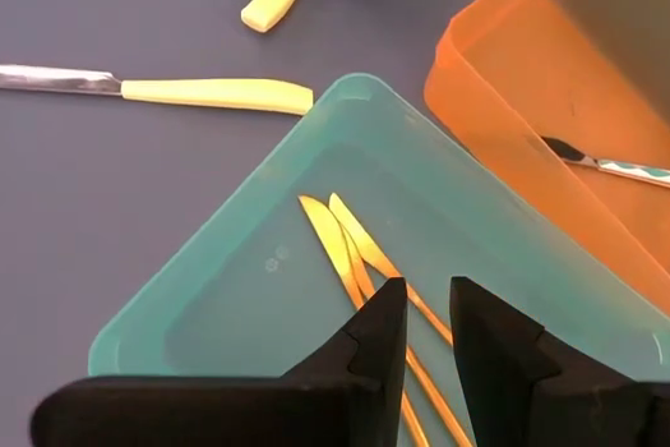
**To extend this photo's scene beyond the silver blade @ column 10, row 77, continuing away from the gripper, should I add canvas on the left or right edge?**
left

**Pulling the silver blade to centre it in the picture: is the leading edge its right or left side?**
right

